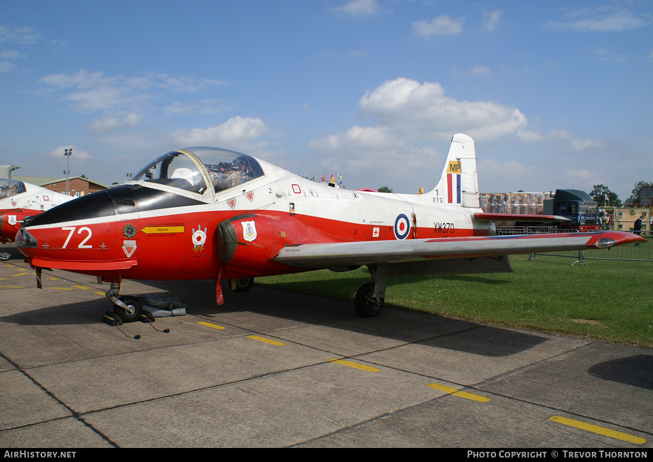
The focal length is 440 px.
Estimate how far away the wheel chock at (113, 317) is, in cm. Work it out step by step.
Opposite edges: (104, 314), (122, 324)
Physical size ≈ 30.7 cm
Apparent size = sqrt((122 - 104)^2 + (324 - 314)^2) = 21 px
Depth = focal length * physical size / apparent size = 440 * 30.7 / 21 = 643.2 cm
